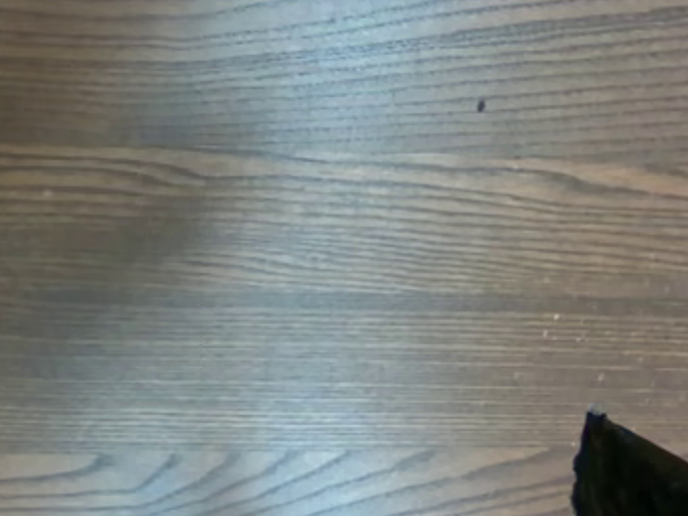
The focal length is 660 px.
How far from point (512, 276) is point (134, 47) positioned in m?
0.226

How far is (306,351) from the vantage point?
350 mm

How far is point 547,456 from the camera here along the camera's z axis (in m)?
0.400

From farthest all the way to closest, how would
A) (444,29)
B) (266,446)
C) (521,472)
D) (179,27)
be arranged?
(521,472)
(266,446)
(444,29)
(179,27)

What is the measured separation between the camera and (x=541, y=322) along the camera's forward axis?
0.375 meters

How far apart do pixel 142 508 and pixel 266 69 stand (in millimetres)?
243

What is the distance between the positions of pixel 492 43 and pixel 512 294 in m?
0.132

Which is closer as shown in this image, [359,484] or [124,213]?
[124,213]

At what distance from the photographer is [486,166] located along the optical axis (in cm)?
34.4

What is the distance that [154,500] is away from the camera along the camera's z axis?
35.6 cm

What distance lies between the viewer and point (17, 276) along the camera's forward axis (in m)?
0.307

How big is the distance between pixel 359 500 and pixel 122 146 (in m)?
0.235

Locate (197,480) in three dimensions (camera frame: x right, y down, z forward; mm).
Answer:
(-80, 121, 358)

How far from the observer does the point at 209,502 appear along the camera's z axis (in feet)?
1.191

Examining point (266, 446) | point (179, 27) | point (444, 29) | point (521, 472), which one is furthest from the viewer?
point (521, 472)

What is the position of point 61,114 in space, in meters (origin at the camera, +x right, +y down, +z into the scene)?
(-0.132, -0.067, 0.292)

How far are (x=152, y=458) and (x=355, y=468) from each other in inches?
4.39

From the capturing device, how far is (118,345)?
12.91 inches

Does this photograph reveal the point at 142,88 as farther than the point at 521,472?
No

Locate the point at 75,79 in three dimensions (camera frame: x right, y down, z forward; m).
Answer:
(-0.124, -0.083, 0.289)

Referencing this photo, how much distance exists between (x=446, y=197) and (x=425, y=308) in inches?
2.37

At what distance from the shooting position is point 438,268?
13.92 inches
